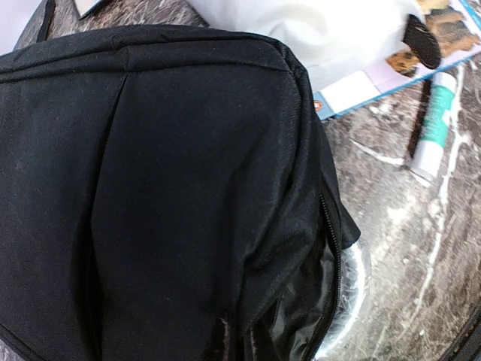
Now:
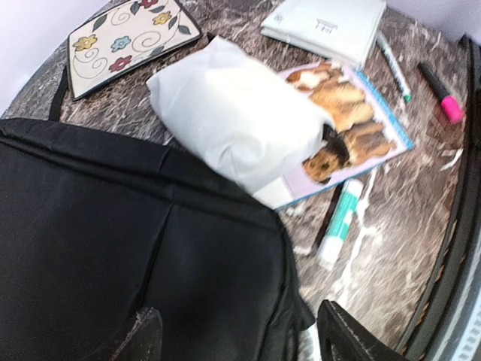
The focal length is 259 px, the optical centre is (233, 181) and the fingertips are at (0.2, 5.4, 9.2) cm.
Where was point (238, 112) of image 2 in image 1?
out of view
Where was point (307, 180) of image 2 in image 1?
[390, 71]
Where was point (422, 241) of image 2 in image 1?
out of view
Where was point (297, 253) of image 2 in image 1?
[387, 163]
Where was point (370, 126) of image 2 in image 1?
[449, 15]
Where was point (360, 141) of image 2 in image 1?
[442, 29]
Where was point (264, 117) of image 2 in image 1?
out of view
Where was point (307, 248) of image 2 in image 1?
[398, 157]
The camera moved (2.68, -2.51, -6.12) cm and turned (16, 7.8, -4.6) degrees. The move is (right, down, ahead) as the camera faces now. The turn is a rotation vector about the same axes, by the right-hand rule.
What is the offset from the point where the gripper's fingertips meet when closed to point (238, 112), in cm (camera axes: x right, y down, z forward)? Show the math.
Same point in image 1: out of view, so can't triangulate
Depth ≈ 20.7 cm
Right of the camera ≈ 0.4 cm
Down from the camera ≈ -5.7 cm
From the fingertips = (right, down, depth) - fingertips = (0.4, -5.7, 20.7) - (0.2, 5.4, 9.2) = (0.2, -11.1, 11.5) cm
Would the fingertips close on that exact spot? no
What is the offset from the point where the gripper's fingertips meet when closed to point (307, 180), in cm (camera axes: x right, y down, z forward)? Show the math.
Same point in image 1: (390, 71)
Lens distortion: too large to triangulate
Depth ≈ 25.2 cm
Right of the camera ≈ 7.4 cm
Down from the camera ≈ -0.1 cm
From the fingertips = (right, down, depth) - fingertips = (7.4, -0.1, 25.2) - (0.2, 5.4, 9.2) = (7.2, -5.5, 16.0) cm
Would the fingertips close on that exact spot? no
